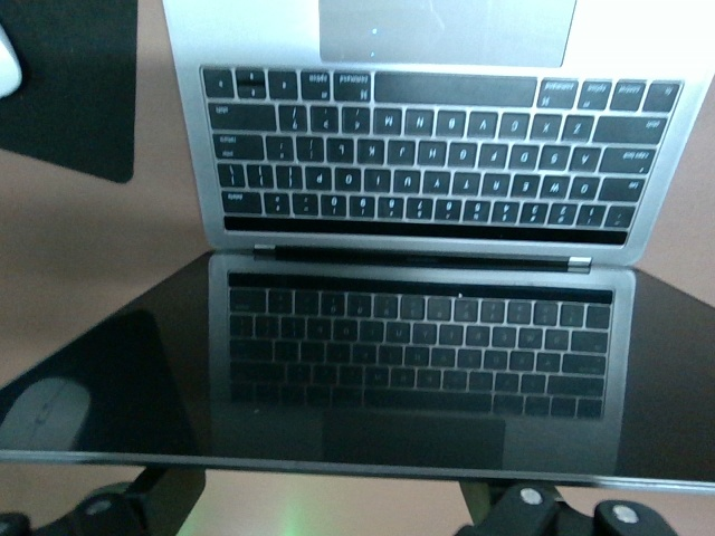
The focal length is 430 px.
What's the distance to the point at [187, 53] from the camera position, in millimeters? 244 millimeters
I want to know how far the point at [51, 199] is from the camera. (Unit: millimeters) 299 millimeters
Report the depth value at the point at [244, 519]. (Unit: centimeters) 48.3 centimeters
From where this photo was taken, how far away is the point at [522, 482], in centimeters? 11.7 centimeters
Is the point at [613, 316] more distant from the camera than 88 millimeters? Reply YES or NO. YES
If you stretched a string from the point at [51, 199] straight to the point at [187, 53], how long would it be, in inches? 5.9 inches
